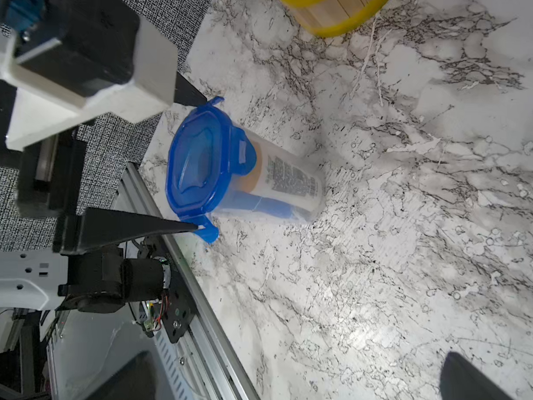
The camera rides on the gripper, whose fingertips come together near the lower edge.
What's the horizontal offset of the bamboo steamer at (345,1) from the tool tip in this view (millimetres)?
Approximately 45mm right.
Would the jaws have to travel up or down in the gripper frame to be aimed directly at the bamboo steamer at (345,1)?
You'd move up.
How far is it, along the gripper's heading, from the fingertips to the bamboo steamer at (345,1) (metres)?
Around 0.303m to go.
